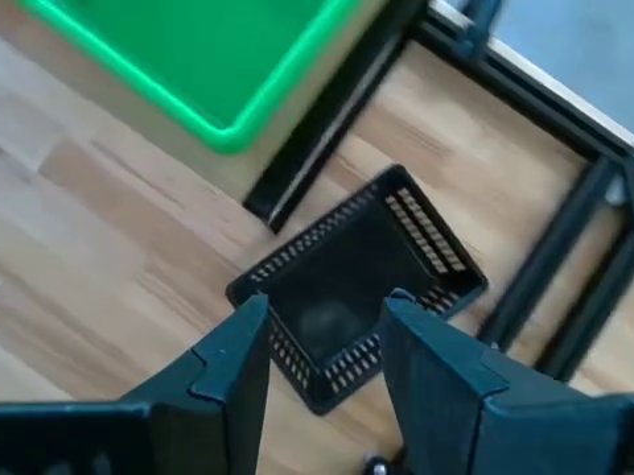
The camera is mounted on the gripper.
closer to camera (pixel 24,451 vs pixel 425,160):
pixel 24,451
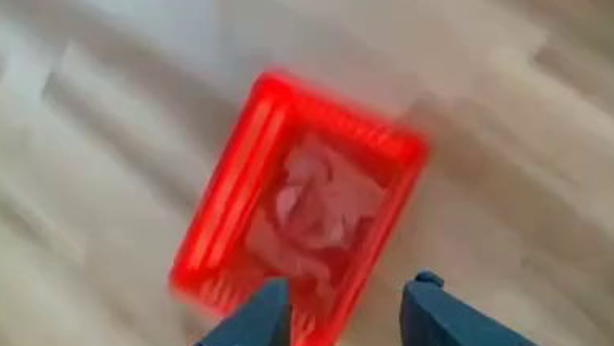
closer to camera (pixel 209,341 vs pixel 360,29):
pixel 209,341
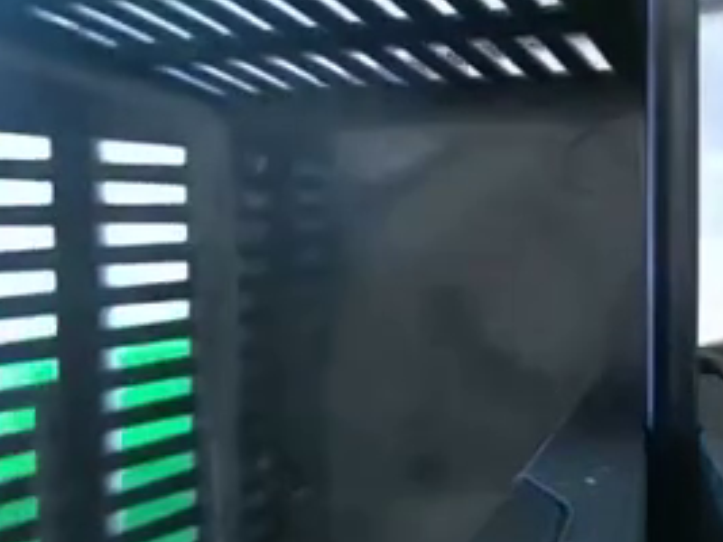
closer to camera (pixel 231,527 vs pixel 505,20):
pixel 505,20
